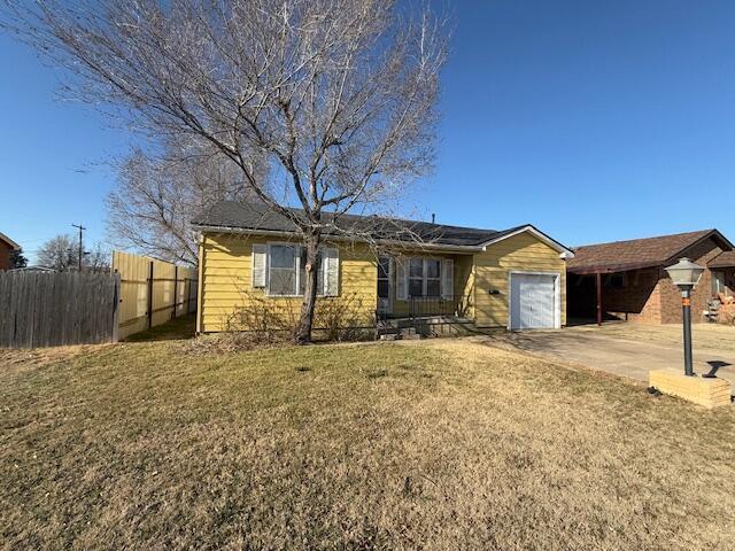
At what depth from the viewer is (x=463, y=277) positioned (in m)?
13.6

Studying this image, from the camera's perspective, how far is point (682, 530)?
2.76 meters

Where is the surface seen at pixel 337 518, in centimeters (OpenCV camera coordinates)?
(-22, 174, 277)

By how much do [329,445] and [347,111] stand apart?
7.30 m

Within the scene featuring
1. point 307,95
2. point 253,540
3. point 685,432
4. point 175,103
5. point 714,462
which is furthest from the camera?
point 307,95

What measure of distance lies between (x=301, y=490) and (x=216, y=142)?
255 inches

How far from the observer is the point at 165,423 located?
435 cm

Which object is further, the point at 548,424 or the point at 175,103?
the point at 175,103

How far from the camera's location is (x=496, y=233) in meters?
13.8

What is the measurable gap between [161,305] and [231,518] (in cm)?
1336

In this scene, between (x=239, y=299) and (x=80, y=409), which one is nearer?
(x=80, y=409)

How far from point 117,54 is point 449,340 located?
9522 mm

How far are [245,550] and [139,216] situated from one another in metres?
22.7

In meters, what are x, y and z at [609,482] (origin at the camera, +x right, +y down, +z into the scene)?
(2.10, 1.80, 3.35)

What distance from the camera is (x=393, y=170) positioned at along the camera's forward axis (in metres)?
9.25

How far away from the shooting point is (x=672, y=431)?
4.50m

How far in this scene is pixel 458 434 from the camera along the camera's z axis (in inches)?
166

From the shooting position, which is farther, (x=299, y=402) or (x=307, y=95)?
(x=307, y=95)

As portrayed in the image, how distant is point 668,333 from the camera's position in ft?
43.1

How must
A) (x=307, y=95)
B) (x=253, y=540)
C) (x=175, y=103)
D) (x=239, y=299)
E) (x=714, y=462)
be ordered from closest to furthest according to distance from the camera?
1. (x=253, y=540)
2. (x=714, y=462)
3. (x=175, y=103)
4. (x=307, y=95)
5. (x=239, y=299)

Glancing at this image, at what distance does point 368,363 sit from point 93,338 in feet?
22.9

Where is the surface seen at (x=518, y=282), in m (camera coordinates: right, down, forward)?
(5.47, 0.27, 14.00)

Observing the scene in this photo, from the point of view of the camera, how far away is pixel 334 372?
6.58 meters
